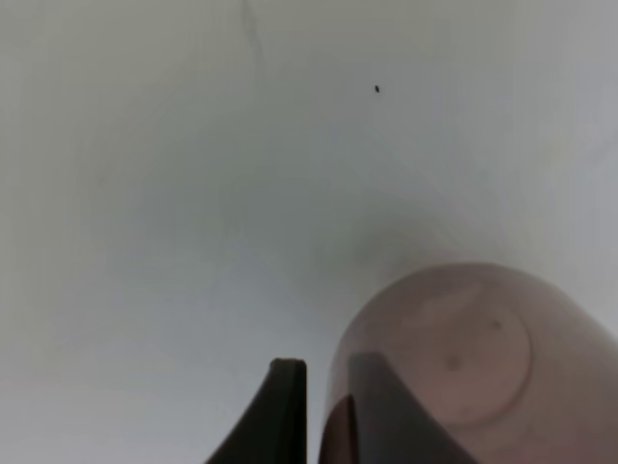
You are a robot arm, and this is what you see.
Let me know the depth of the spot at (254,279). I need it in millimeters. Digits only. 168
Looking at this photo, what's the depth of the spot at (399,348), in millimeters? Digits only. 165
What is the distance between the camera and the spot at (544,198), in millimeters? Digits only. 160
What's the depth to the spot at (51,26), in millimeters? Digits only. 148
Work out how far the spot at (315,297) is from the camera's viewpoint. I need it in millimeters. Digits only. 169
